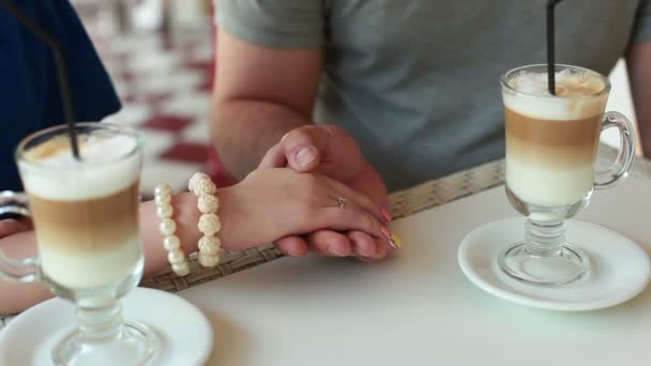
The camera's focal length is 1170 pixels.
will need to grip the layered latte @ 85,209, how wide is it
I need it in centimetres.
It measures about 6.1 centimetres.

Is the breadth of the tall glass mug @ 556,166 smaller than 4 centimetres? Answer yes or no.
no

Estimate the physical length of the layered latte @ 85,209 from the picture. I need it in centimetres.
It's about 8.6 centimetres long.

Tell me how long the tall glass mug @ 556,166 is, end to end. I need it in centimetres.
My estimate is 14.7 centimetres.

Which lies at a shorter distance from the camera: the white beaded bracelet @ 207,218 or the layered latte @ 85,209?
The closer one is the layered latte.

